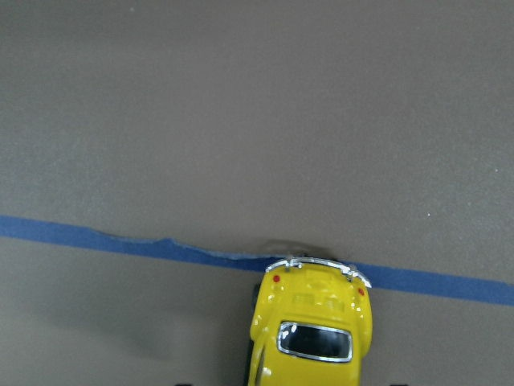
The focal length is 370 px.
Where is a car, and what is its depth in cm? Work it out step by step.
Pixel: (311, 329)
Edge pixels: (252, 321), (372, 321)
Span in the image = 372 − 252 = 120 px
Actual span ≈ 4.5 cm
Depth = focal length × actual span ÷ span in the image = 370 × 4.5 ÷ 120 = 13.9 cm
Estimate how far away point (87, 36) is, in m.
0.168
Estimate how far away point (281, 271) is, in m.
0.148
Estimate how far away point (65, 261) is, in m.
0.181
